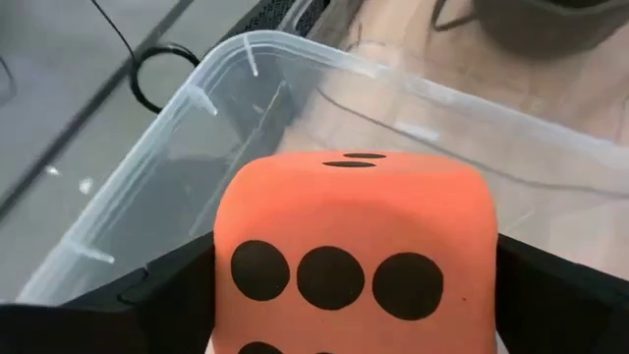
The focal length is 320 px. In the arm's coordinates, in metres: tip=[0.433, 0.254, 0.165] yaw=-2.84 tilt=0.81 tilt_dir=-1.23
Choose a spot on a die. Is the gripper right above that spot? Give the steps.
Die: at (355, 250)
Going straight down, the gripper lands at: (346, 235)
Error right in the picture ≈ 0.000 m
Error up in the picture ≈ -0.013 m
Picture right, in the arm's axes = (cos(yaw), sin(yaw)) = (cos(-2.84), sin(-2.84)) = (-0.955, -0.297)
Picture up, in the arm's axes = (-sin(yaw), cos(yaw)) = (0.297, -0.955)
Move = error right × picture right + error up × picture up = 0.000 × (-0.955, -0.297) + (-0.013) × (0.297, -0.955) = (-0.004, 0.012) m
Target = tip + move = (0.433, 0.254) + (-0.004, 0.012) = (0.429, 0.266) m
Length of the move = √((-0.004)² + 0.012²) = 0.013 m
Lined up (within 0.02 m)? 0.013 < 0.02, so yes
